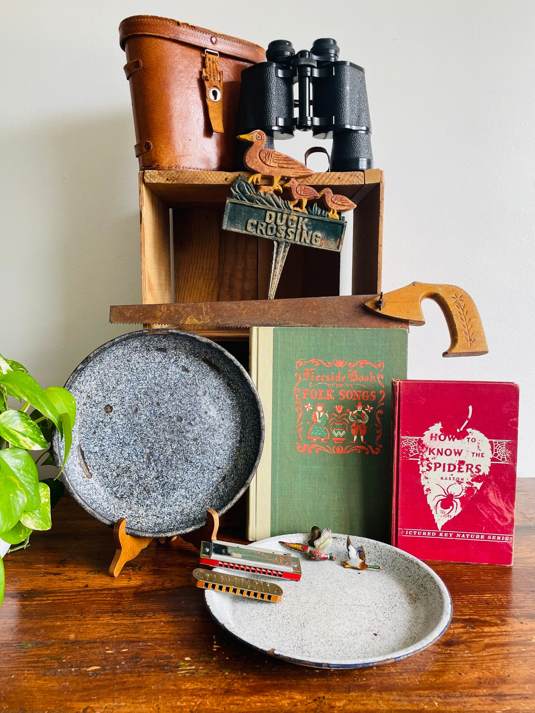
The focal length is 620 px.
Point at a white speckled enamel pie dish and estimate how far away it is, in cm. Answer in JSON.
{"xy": [341, 609], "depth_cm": 65.6}
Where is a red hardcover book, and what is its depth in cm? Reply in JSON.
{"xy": [455, 470], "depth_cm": 74.3}
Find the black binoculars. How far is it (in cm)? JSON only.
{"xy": [314, 103], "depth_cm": 82.1}
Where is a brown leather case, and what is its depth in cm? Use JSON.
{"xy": [183, 92], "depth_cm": 80.6}
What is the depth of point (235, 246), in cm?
99.4
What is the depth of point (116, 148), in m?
0.985
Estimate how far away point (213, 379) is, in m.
0.792
